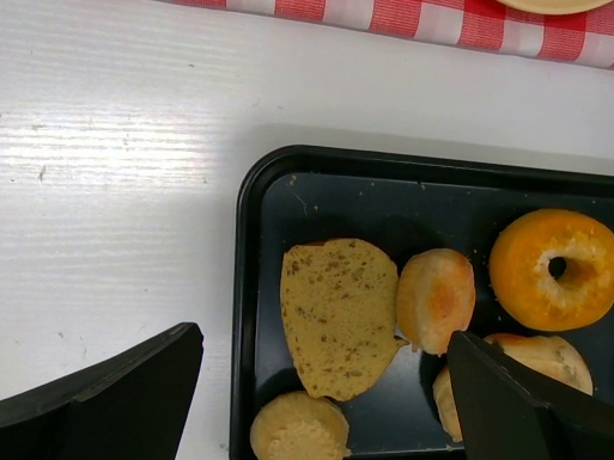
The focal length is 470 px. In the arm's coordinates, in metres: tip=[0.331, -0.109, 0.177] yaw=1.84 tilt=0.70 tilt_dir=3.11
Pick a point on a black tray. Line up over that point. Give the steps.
Black tray: at (305, 195)
Going straight down, the gripper lands at: (273, 254)
Offset right in the image ≈ 0.021 m
Offset up in the image ≈ 0.039 m
Image right, in the arm's axes = (cos(yaw), sin(yaw)) = (cos(1.84), sin(1.84)) = (-0.266, 0.964)
Image up, in the arm's axes = (-sin(yaw), cos(yaw)) = (-0.964, -0.266)
Move = offset right · image right + offset up · image up = 0.021 · (-0.266, 0.964) + 0.039 · (-0.964, -0.266) = (-0.043, 0.010) m
Goal = tip + move = (0.331, -0.109) + (-0.043, 0.010) = (0.288, -0.099) m
Distance to move = √((-0.043)² + 0.010²) = 0.044 m
Lined up before the move (within 0.02 m)? 0.044 ≥ 0.02, so no
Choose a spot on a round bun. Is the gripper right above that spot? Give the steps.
Round bun: at (573, 298)
Going straight down, the gripper lands at: (273, 254)
Offset right in the image ≈ 0.203 m
Offset up in the image ≈ -0.031 m
Image right, in the arm's axes = (cos(yaw), sin(yaw)) = (cos(1.84), sin(1.84)) = (-0.266, 0.964)
Image up, in the arm's axes = (-sin(yaw), cos(yaw)) = (-0.964, -0.266)
Move = offset right · image right + offset up · image up = 0.203 · (-0.266, 0.964) + (-0.031) · (-0.964, -0.266) = (-0.024, 0.204) m
Goal = tip + move = (0.331, -0.109) + (-0.024, 0.204) = (0.307, 0.095) m
Distance to move = √((-0.024)² + 0.204²) = 0.205 m
Lined up (within 0.02 m)? 0.205 ≥ 0.02, so no
